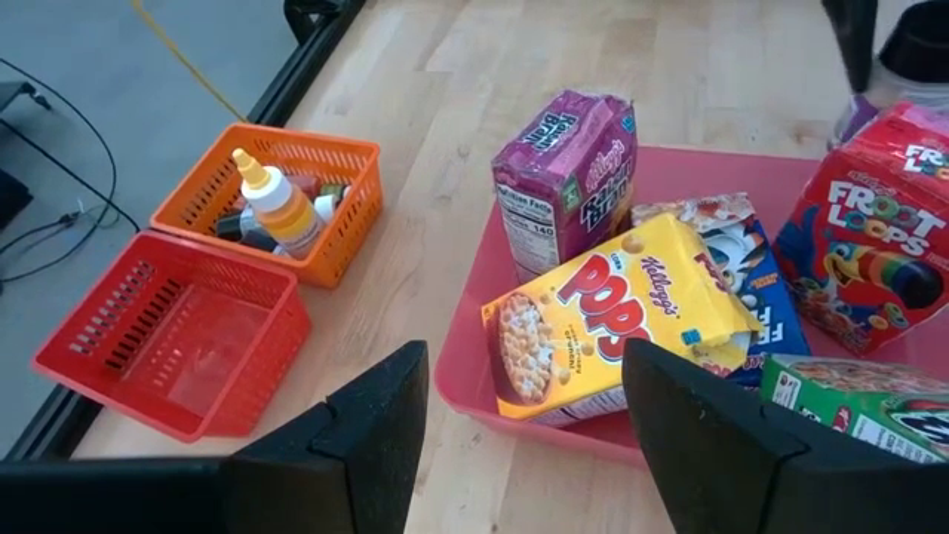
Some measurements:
Question: Toward which side of the frame must the yellow box @ <641, 288> be moved to get to the red box @ <862, 244>? Say left or right.
Answer: right

Question: Imagine someone sliding the pink tray @ <676, 172> over to the red box @ <862, 244>. Right or left, in the image?
Answer: right

Question: is the purple box @ <565, 168> on the right of the claw?
Answer: yep

Question: Please state whether the purple box @ <565, 168> is down or up from the yellow box @ <641, 288> in the image frame.
Answer: up

Question: The yellow box @ <641, 288> stays where it is. Does the pink tray @ <676, 172> need to move up or down in the image to get there?
Answer: down

